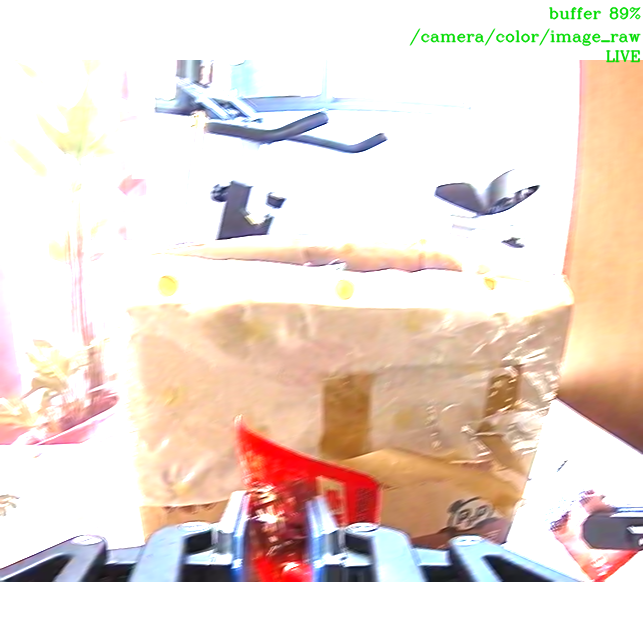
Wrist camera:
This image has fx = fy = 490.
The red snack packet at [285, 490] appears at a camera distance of 136 mm.
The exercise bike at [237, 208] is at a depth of 1274 mm.
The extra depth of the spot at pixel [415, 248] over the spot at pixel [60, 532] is 142 mm.
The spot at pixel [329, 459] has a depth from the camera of 276 mm.
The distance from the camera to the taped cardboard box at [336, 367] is 261 mm.
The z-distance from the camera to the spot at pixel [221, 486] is 262 mm.
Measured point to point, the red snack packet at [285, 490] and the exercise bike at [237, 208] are 1210 mm apart.
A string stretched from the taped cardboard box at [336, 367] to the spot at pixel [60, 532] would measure 283 mm.
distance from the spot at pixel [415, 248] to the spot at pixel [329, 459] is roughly 272 mm
